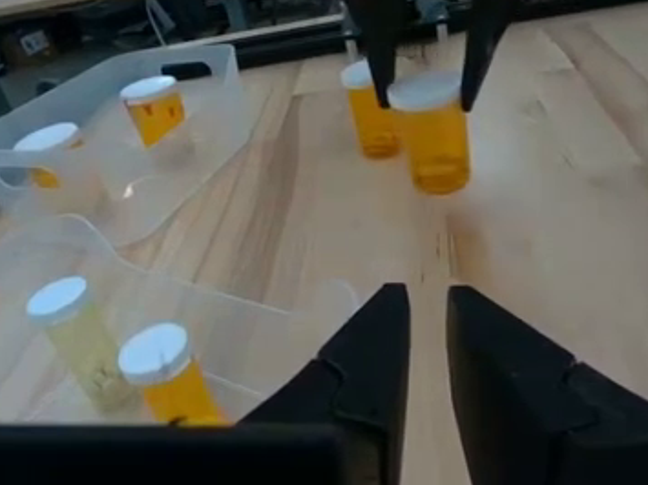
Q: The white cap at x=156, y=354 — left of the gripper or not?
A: yes
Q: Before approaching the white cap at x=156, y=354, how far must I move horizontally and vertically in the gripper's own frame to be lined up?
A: You'd move 9.5 centimeters to the left and 6.9 centimeters down.
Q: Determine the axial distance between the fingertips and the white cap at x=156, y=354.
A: Around 9.3 centimeters to go.
